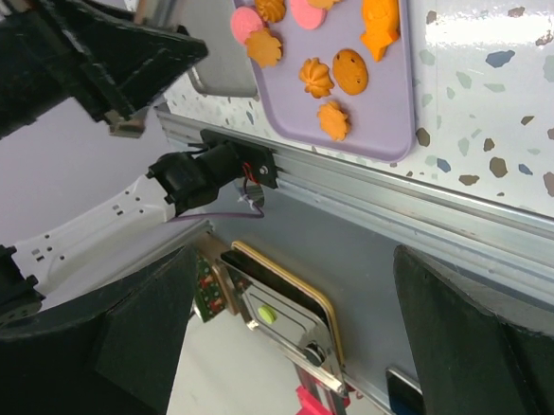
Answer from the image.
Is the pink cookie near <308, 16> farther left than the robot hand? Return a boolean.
False
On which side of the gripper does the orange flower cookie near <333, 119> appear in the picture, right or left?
Right
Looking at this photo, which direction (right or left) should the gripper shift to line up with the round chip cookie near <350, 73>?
Right
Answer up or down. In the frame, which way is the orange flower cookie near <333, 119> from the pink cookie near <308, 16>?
Down
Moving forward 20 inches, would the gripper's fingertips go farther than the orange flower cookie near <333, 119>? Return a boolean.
True
